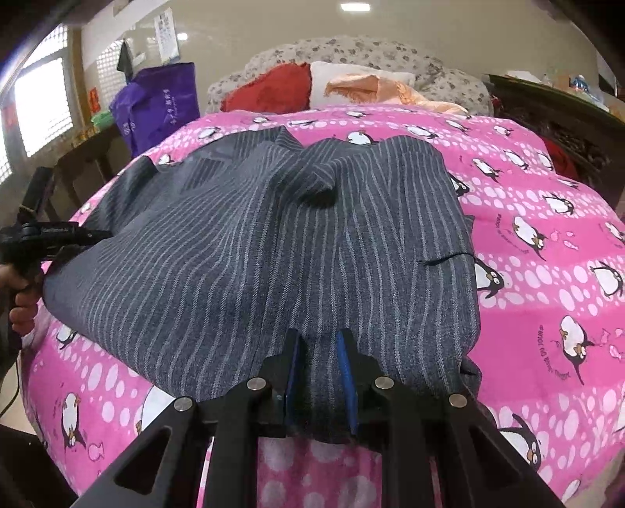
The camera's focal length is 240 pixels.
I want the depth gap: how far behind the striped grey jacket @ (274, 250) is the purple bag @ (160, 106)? About 383 millimetres further away.
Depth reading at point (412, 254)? Estimated at 126 millimetres.
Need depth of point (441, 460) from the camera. Approximately 50 millimetres.
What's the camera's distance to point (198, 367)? 102 millimetres.
